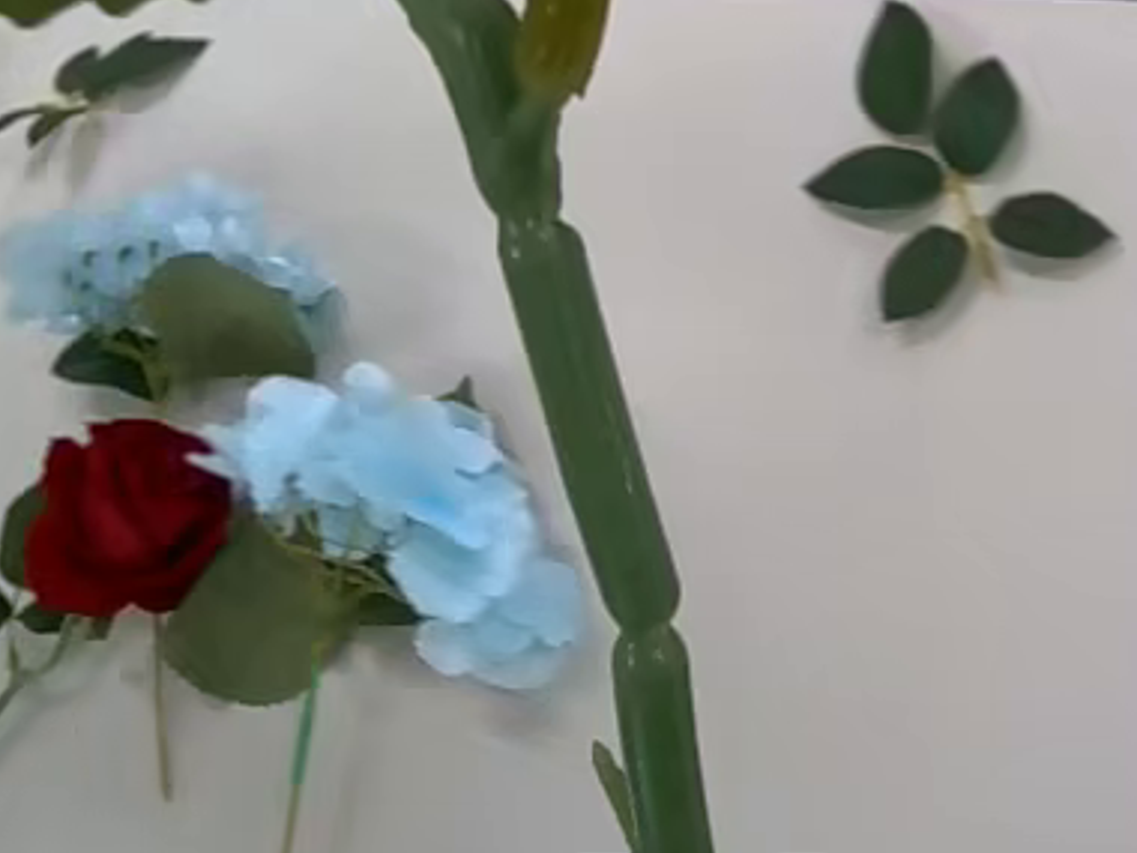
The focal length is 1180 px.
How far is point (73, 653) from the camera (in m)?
0.566
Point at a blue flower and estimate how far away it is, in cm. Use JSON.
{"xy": [438, 501], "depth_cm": 42.2}
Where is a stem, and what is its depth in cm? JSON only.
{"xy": [306, 713], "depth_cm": 49.5}
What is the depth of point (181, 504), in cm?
51.1
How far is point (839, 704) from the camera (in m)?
0.404
